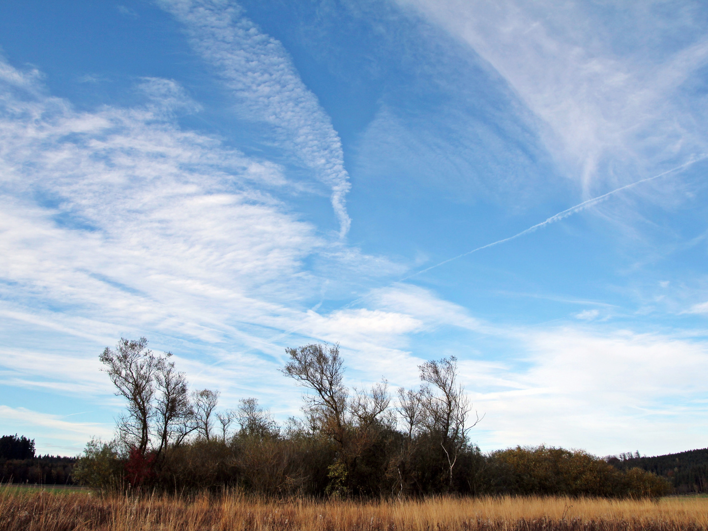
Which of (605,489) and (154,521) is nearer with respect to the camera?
(154,521)

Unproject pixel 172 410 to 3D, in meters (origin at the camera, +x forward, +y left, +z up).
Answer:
(34.24, 14.60, -11.91)

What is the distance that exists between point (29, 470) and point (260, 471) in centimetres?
2216

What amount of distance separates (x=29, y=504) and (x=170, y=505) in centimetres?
361

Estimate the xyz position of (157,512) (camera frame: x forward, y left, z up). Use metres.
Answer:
(9.83, 4.56, -5.79)

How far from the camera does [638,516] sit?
1694 centimetres

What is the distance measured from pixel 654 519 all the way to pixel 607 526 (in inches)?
141

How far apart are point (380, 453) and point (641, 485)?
81.6ft

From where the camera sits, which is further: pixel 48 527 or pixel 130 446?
pixel 130 446

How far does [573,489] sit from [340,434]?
66.7ft

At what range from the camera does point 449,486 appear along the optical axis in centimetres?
3068

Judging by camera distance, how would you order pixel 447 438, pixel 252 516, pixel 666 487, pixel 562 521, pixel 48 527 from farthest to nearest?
pixel 666 487 > pixel 447 438 > pixel 562 521 > pixel 252 516 > pixel 48 527

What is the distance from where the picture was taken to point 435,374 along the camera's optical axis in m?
34.5

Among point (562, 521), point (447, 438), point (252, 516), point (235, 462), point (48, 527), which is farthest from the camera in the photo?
point (447, 438)

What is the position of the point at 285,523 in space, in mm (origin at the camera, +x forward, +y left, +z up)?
(9923, 1592, -6039)

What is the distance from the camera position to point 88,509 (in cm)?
1017

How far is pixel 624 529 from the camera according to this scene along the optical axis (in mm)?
12785

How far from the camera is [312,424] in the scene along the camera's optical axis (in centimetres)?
3130

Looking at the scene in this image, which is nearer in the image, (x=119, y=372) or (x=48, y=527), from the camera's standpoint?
(x=48, y=527)

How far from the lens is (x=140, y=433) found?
31977mm

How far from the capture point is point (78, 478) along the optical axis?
29.7 meters

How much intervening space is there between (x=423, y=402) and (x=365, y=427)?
659 centimetres

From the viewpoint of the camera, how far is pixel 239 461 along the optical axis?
2692 cm
